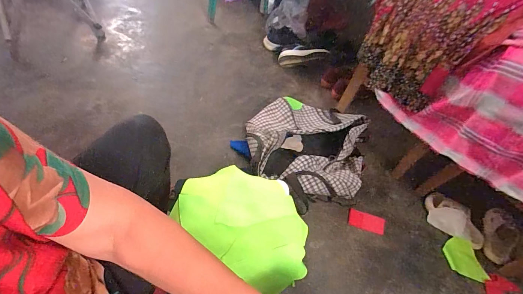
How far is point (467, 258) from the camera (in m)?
1.00
